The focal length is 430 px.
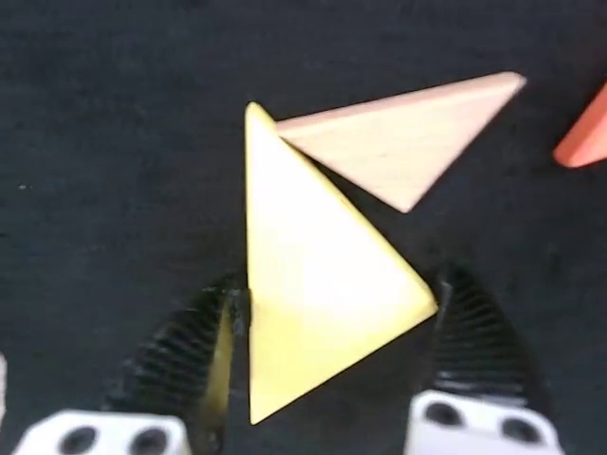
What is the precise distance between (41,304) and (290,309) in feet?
0.229

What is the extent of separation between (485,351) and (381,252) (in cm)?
3.0

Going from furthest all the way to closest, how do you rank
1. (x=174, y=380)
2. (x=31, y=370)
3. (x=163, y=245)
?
(x=31, y=370)
(x=163, y=245)
(x=174, y=380)

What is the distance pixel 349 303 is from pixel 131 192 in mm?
60

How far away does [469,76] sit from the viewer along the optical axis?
0.089m

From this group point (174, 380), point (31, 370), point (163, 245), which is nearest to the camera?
point (174, 380)

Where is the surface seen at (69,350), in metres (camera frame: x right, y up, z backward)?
(-0.067, -0.038, -0.128)

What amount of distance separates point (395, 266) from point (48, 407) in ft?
0.398

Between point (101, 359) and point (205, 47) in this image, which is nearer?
point (205, 47)

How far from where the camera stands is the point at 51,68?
0.295 ft

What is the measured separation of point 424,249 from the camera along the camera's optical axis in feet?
0.356

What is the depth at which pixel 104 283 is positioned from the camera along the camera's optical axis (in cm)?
11.6

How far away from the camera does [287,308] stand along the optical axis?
0.110m

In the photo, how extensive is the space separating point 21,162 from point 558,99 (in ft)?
0.392

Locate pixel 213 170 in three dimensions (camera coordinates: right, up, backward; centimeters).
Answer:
(-2.0, 1.2, -10.0)

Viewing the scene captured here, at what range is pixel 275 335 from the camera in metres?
0.114

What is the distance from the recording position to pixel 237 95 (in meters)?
0.092

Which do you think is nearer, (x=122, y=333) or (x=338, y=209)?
(x=338, y=209)

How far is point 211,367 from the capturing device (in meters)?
0.089

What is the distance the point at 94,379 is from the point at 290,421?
0.207 feet

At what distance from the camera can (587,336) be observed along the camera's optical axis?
0.398 ft

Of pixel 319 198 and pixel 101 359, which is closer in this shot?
pixel 319 198

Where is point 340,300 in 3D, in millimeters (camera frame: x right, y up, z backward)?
(10, -20, -108)
